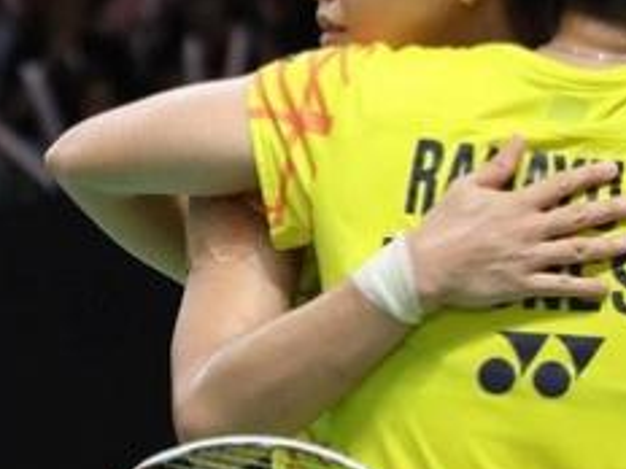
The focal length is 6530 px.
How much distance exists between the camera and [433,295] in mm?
5803

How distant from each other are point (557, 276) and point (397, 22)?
1.47 feet

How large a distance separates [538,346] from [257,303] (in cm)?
39

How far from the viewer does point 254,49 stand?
21385 millimetres

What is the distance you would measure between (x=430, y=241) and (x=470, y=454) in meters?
0.21

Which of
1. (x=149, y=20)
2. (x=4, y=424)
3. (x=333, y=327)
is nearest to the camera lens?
(x=333, y=327)

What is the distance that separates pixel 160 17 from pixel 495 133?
54.2 feet

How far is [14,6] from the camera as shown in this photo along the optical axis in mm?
23483

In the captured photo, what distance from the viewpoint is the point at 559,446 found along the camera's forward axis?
586cm

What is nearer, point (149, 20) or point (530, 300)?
point (530, 300)

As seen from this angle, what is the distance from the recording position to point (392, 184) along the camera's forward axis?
5960 millimetres

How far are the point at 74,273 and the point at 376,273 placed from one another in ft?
33.2

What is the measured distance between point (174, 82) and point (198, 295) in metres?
14.7

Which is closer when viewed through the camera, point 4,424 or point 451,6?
point 451,6

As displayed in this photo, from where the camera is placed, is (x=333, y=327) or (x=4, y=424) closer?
(x=333, y=327)

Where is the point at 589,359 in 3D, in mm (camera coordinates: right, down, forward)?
(249, 113, 5868)

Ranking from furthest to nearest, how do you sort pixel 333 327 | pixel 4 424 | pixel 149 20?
pixel 149 20
pixel 4 424
pixel 333 327

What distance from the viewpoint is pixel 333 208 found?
599cm

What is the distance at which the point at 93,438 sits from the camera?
15837 millimetres

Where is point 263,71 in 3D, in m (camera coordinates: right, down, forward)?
(-0.05, -0.15, 6.01)

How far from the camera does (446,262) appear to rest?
19.0 feet

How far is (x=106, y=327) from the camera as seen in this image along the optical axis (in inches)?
627

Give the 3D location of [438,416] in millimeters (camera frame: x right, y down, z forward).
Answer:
(113, 165, 5898)
